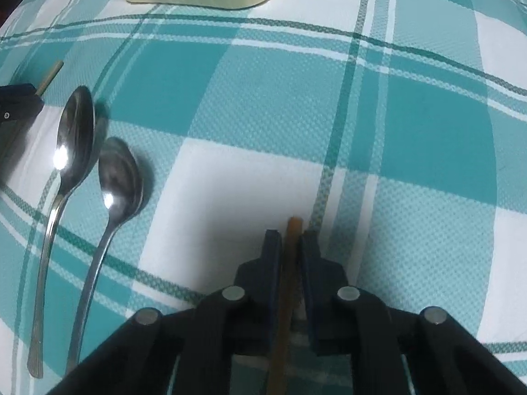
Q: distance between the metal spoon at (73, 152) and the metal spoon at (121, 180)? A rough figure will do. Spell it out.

Five centimetres

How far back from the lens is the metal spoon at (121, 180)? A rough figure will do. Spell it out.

Twelve centimetres

